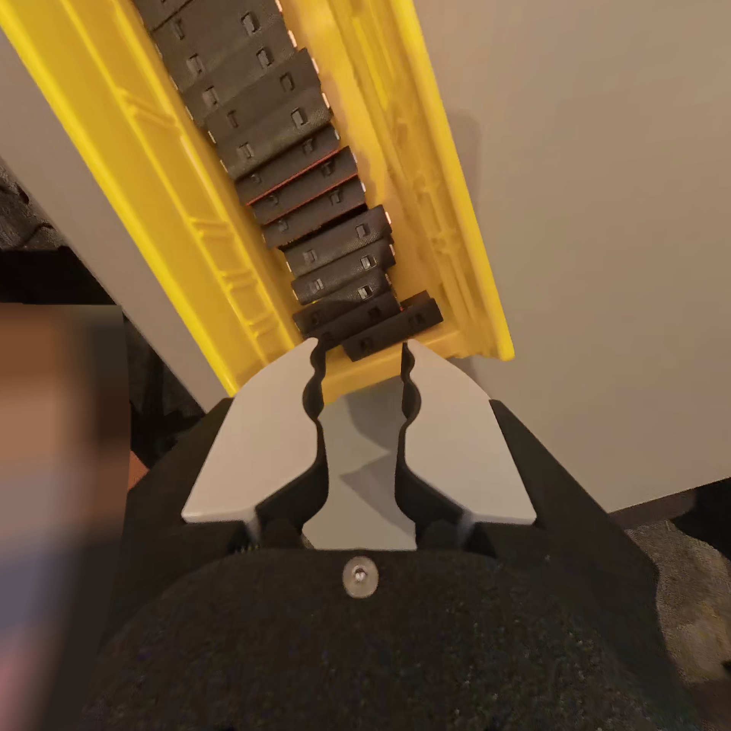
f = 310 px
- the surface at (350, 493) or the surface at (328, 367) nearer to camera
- The surface at (328, 367) is nearer the lens.
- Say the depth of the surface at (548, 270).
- 187 mm.
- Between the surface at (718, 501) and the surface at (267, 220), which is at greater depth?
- I think the surface at (718, 501).
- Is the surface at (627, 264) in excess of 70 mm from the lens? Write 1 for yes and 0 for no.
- 1
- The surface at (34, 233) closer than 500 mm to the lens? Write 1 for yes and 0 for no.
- 0
